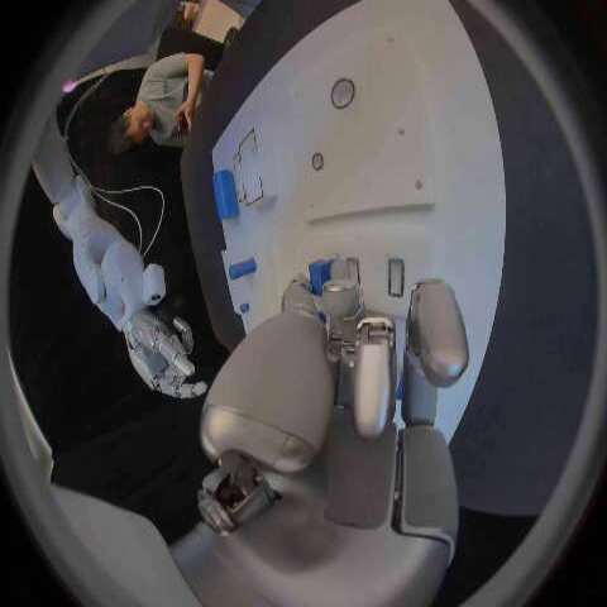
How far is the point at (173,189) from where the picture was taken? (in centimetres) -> ~40.1 centimeters.
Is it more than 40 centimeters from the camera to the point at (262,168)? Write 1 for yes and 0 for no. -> 0
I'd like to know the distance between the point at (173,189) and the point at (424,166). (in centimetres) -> ~62.4 centimeters.
